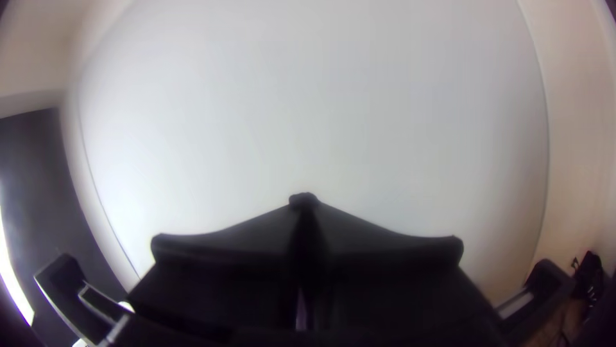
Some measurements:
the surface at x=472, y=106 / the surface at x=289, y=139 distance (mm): 435
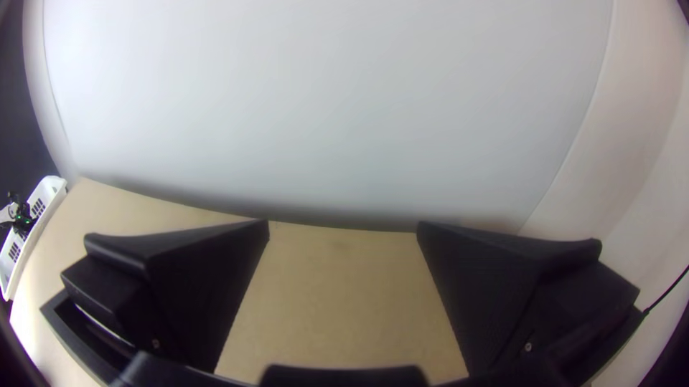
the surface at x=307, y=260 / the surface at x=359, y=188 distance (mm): 219
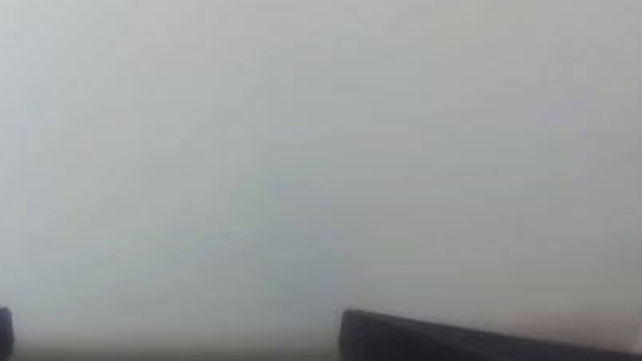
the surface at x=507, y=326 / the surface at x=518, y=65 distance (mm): 332
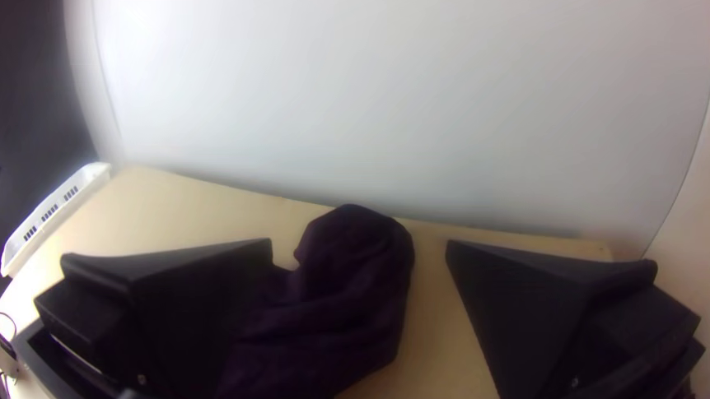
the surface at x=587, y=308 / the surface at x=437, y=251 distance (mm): 370
